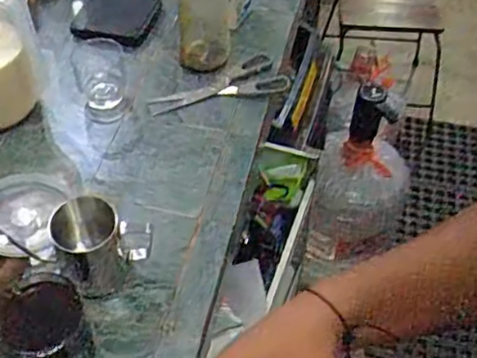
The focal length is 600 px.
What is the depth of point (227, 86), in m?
0.859
